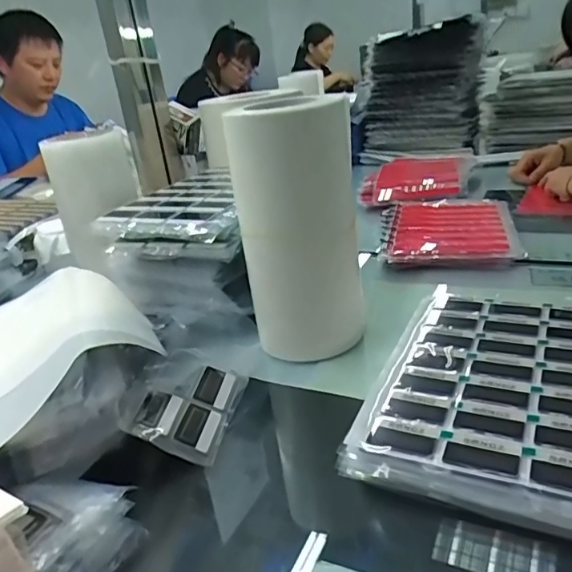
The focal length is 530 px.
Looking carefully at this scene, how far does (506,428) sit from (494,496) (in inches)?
2.46

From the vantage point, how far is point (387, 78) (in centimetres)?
150.2

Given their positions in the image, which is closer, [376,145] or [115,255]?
[115,255]

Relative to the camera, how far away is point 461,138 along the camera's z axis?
1.586 m

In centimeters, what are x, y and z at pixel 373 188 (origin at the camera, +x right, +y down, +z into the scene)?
(18.6, -20.6, 111.5)

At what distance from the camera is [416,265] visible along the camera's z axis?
2.615 ft

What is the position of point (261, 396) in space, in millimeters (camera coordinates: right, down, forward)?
(-28, 127, 608)

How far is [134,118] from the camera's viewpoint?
959 millimetres

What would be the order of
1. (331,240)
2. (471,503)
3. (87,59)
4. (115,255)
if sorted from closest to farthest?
(471,503)
(331,240)
(115,255)
(87,59)

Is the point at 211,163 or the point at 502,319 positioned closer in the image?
the point at 502,319

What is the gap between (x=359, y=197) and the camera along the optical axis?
1.099 m

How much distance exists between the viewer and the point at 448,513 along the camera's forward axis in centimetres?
39.4

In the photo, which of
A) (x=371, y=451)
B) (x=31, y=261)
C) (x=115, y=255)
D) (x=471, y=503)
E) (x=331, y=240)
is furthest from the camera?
(x=31, y=261)

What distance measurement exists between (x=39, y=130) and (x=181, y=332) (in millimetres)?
1475

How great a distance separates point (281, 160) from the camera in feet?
1.737

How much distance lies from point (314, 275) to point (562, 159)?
3.267ft

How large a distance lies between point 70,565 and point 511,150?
5.083 ft

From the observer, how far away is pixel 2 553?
0.318m

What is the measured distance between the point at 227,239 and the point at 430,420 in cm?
30.6

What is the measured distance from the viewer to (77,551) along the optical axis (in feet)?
1.215

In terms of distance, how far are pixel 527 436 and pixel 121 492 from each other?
31.8cm

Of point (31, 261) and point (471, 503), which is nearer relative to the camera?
point (471, 503)

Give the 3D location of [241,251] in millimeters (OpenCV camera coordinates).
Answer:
(-52, -41, 615)
